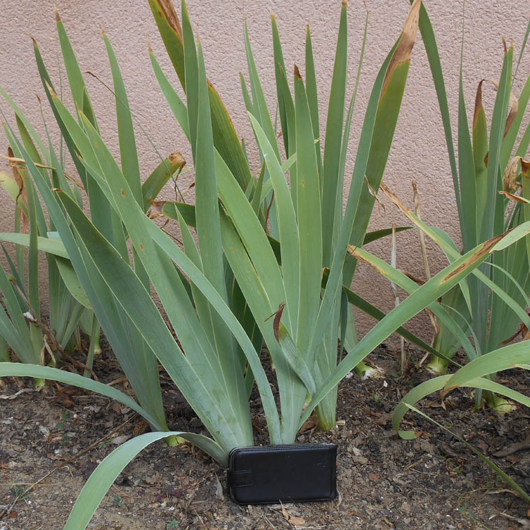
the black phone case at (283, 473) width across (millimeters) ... 69
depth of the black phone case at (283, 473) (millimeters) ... 850
